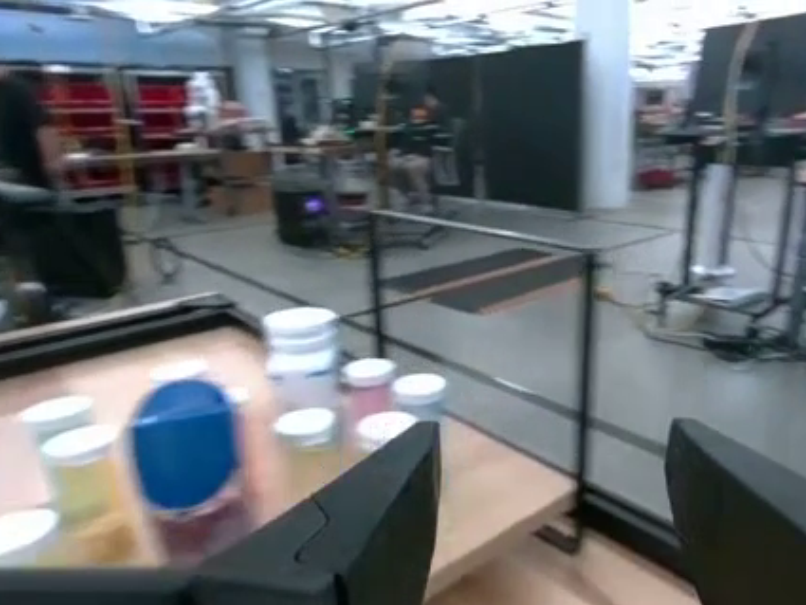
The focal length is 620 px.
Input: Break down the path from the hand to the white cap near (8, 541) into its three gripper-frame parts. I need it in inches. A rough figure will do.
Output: 7in to the left, 3in down and 3in forward.
